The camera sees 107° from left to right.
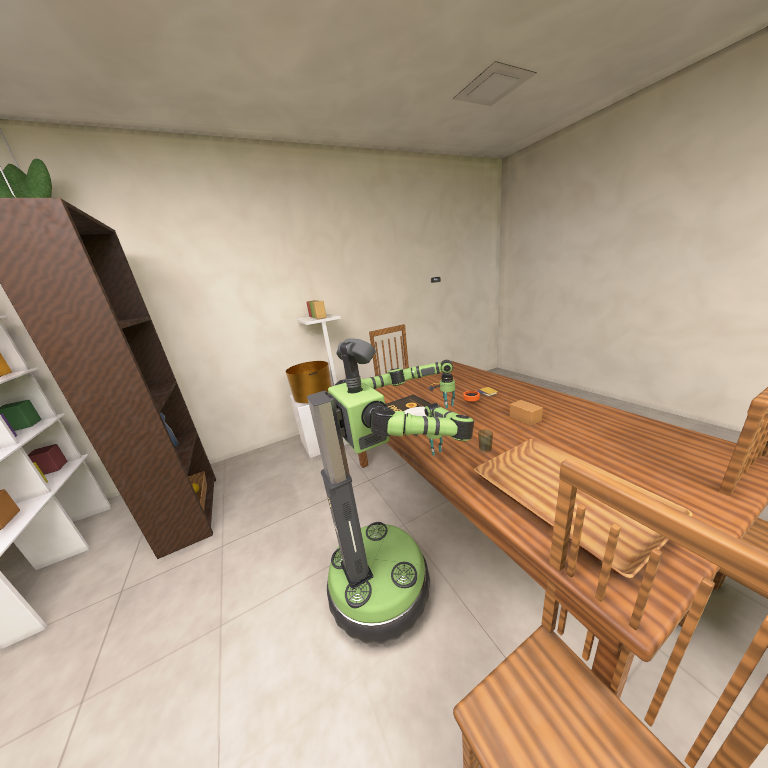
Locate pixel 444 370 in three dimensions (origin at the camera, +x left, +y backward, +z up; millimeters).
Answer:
(-324, -1511, 72)

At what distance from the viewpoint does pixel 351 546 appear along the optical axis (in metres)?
1.369

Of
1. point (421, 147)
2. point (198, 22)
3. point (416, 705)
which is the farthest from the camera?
point (421, 147)

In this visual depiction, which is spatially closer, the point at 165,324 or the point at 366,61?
the point at 366,61

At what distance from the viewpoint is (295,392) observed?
2.849 metres

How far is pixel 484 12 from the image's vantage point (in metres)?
1.569

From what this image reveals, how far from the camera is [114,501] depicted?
271.3 cm

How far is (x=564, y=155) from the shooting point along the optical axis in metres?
3.206

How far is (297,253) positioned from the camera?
297.4 centimetres

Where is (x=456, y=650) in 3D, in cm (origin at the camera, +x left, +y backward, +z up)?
(-34.7, -135.1, -127.7)

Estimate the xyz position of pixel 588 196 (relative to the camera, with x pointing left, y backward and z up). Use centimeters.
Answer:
(-225.7, -311.2, 206.9)

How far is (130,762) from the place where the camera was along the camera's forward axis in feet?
3.744

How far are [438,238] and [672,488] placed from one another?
11.524 feet

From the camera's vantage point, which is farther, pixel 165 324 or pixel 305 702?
pixel 165 324

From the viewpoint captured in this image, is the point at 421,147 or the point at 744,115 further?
the point at 421,147

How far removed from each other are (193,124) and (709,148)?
418.2 cm

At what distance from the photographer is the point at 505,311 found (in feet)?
14.611

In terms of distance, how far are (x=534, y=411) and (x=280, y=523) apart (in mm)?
2012

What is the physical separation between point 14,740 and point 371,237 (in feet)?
13.601

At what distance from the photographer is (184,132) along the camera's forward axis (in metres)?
2.327

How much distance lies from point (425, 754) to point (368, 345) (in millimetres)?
1583

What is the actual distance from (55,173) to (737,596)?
16.397 ft

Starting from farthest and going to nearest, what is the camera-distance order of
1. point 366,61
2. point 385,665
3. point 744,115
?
1. point 744,115
2. point 366,61
3. point 385,665
